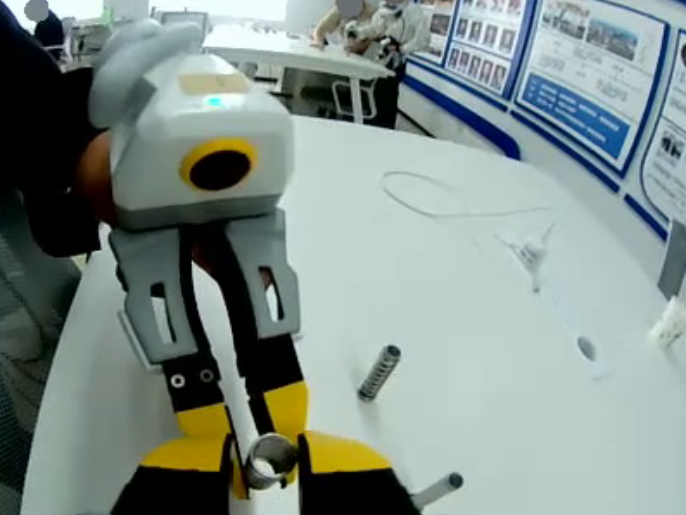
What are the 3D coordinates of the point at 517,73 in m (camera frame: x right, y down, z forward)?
(1.471, -1.433, 2.417)

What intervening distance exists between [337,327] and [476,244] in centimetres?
29.8

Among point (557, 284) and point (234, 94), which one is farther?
point (557, 284)

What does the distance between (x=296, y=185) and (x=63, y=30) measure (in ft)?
13.160

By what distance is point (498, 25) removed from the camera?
248.0 cm

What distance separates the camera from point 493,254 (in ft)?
1.691

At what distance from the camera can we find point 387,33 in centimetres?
218.0

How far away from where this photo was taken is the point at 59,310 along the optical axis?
0.252 meters

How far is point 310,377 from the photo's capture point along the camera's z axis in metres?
0.277

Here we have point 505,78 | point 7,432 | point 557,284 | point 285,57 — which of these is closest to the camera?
point 7,432

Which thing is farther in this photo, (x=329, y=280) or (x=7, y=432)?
(x=329, y=280)

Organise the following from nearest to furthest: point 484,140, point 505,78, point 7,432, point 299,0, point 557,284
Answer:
point 7,432 < point 557,284 < point 505,78 < point 484,140 < point 299,0

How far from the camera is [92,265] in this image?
297 mm

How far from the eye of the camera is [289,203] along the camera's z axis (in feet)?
1.561

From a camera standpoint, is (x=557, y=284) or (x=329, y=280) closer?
(x=329, y=280)

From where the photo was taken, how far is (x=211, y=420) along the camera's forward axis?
12.7 cm

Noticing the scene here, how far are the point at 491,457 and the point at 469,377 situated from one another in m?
0.083

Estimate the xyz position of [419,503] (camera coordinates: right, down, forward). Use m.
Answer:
(0.059, 0.160, 0.199)

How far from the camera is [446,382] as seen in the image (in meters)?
0.309

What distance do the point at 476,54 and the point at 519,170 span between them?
2.559m

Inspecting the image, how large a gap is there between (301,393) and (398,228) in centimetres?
37.1

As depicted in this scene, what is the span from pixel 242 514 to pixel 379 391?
0.146 meters

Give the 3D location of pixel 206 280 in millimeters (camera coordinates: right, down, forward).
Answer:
(-128, 22, 327)
